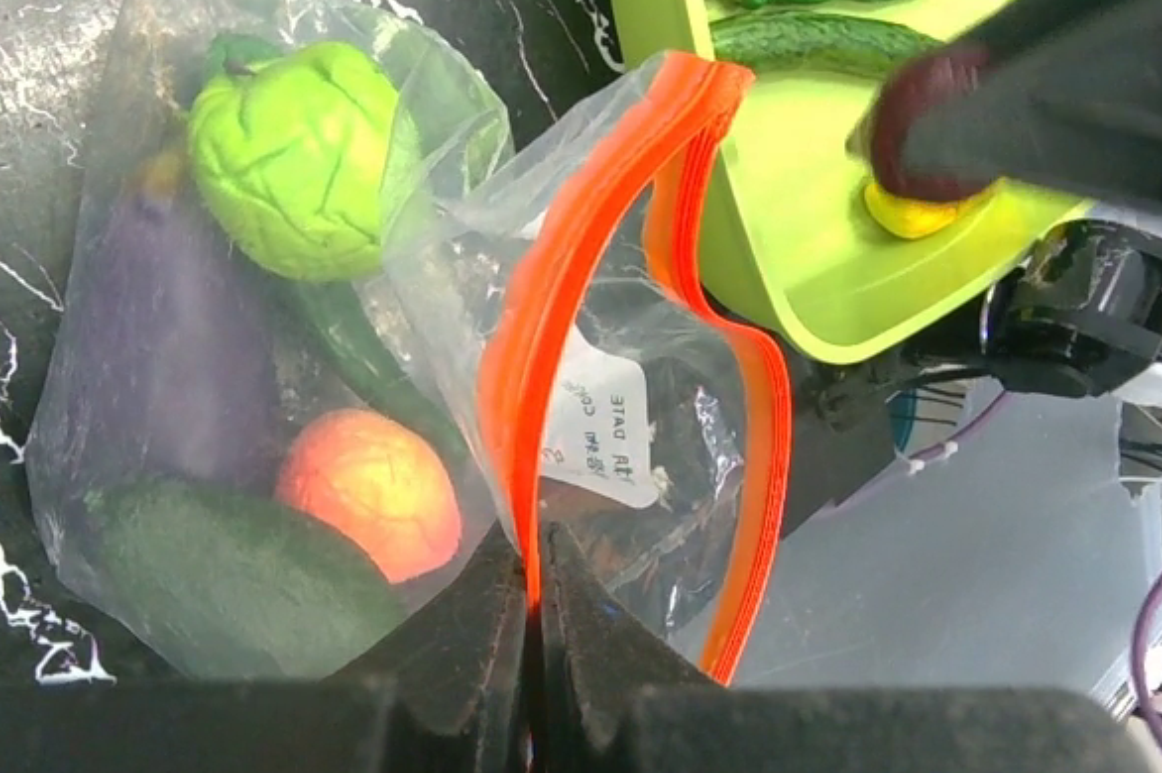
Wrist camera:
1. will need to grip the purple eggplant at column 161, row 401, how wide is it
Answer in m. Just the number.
0.072
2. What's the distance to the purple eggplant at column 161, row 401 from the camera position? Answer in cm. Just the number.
30.2
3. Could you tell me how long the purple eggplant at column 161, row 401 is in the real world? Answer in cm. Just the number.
10.5
